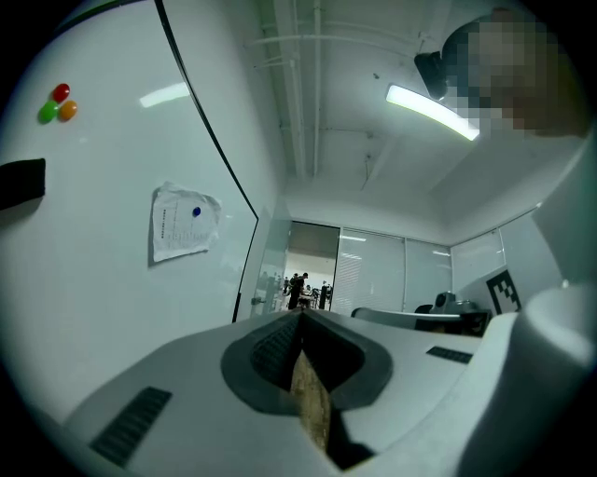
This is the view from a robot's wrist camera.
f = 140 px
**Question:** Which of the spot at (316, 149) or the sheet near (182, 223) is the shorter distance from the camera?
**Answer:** the sheet near (182, 223)

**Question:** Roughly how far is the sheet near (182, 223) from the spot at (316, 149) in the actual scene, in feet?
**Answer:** approx. 8.2 feet

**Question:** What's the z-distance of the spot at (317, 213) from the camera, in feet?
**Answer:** approx. 8.8 feet

